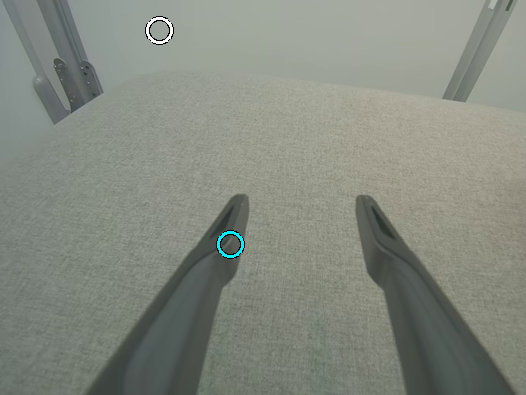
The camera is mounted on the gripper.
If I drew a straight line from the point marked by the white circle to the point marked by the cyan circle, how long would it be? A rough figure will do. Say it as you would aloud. seventy-six centimetres
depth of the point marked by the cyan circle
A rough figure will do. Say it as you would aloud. nine centimetres
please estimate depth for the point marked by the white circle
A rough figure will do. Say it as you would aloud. sixty-seven centimetres
